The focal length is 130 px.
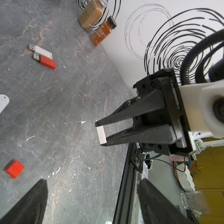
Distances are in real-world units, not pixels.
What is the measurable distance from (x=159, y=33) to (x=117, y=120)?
1.930 feet

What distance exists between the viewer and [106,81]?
501 mm

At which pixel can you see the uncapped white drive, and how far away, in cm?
(42, 51), 27.3 cm

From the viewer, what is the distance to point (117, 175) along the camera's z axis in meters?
0.347

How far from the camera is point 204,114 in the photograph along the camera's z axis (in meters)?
0.109

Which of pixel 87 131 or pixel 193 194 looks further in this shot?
pixel 193 194

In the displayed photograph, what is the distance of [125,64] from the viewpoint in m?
0.678

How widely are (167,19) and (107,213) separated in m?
0.674

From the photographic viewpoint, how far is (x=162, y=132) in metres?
0.148

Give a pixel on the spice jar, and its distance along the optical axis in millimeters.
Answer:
(103,31), 490 millimeters

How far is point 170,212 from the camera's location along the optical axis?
66mm

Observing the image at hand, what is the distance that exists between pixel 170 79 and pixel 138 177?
35.4cm

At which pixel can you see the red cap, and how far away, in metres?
[15,169], 0.155 metres

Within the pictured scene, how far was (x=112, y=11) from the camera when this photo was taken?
0.581 meters

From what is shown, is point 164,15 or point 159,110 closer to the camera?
point 159,110

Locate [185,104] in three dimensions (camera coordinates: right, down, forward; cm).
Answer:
(8.3, -0.8, 16.0)

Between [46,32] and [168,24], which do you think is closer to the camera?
[46,32]

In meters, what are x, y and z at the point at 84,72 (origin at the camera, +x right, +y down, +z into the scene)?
(-0.090, -0.122, 0.399)

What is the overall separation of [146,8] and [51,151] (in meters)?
0.632

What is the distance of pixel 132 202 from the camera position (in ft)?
1.158
